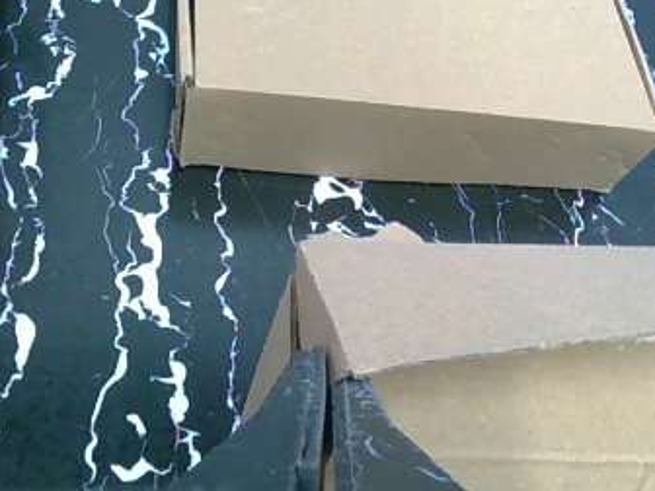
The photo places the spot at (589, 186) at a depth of 45.4cm.
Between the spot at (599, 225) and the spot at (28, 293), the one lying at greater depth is the spot at (599, 225).
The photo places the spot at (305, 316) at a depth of 16.4cm.
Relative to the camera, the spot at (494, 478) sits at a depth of 16.3cm.
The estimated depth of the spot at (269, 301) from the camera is 37.4cm.
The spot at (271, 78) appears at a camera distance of 36.6cm.
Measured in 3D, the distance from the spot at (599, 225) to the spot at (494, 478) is 31.9cm.
